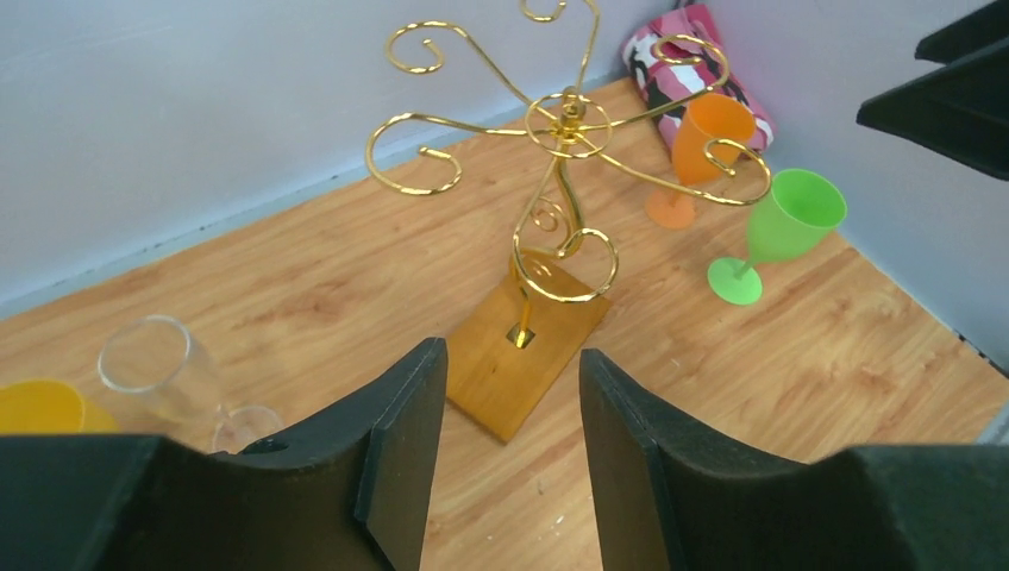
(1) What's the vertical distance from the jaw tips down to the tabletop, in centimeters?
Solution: 39.8
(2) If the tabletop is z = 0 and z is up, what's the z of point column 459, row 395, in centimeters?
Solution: 1.9
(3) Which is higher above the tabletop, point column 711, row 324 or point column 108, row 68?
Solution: point column 108, row 68
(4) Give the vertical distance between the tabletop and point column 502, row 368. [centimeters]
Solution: 1.9
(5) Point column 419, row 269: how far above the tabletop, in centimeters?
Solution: 0.0
